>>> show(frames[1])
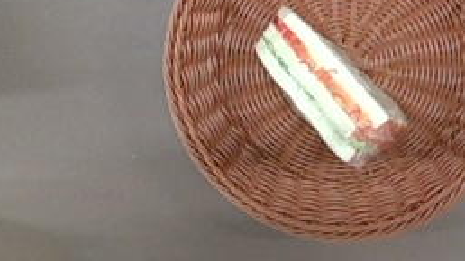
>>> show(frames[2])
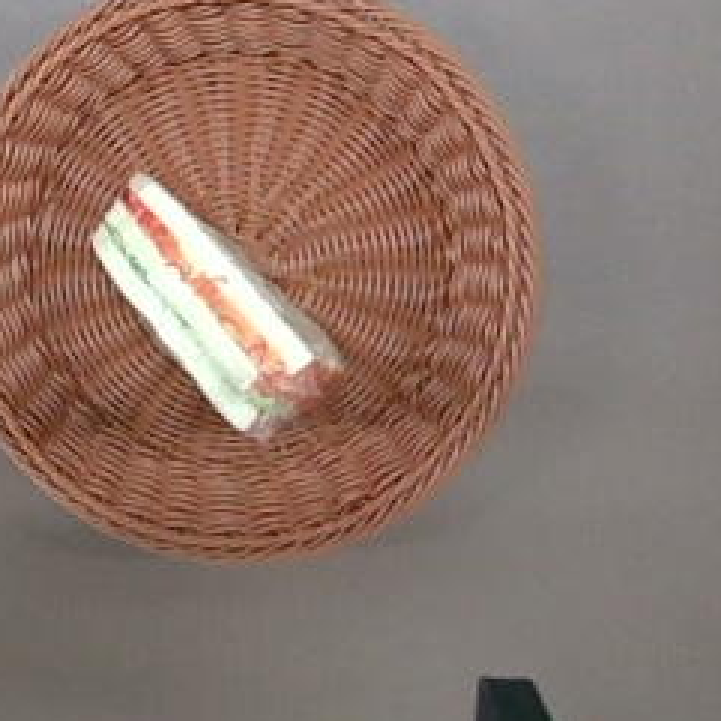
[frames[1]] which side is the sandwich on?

Right

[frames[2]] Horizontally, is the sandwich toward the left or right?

Left

